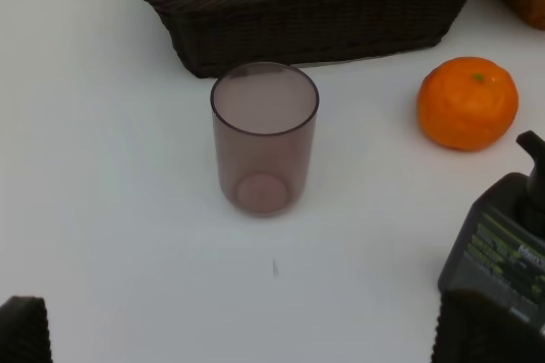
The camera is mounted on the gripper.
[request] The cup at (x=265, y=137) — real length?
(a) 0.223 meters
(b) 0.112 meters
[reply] b
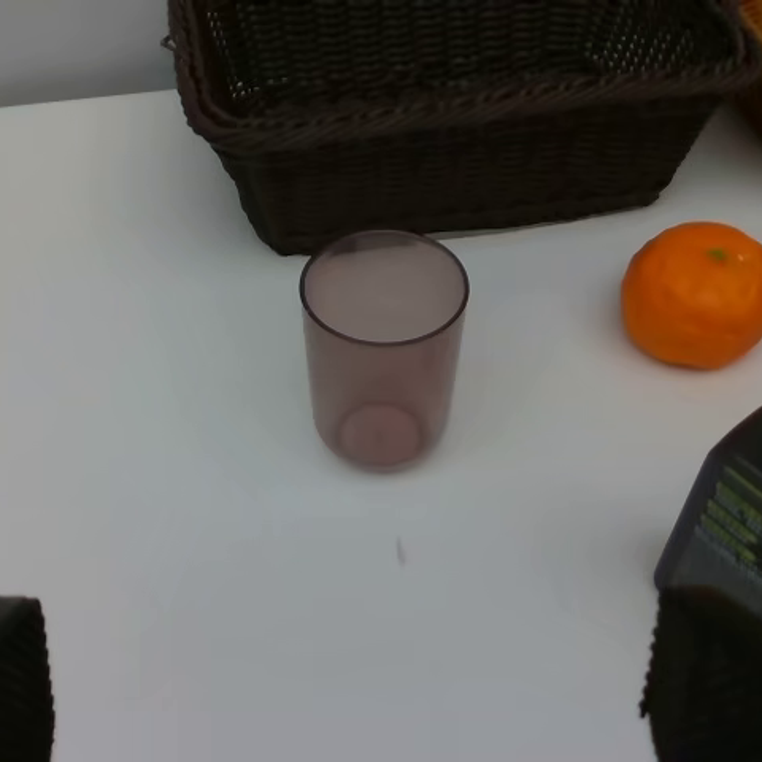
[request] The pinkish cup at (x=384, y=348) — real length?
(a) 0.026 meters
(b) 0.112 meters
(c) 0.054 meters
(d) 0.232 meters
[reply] b
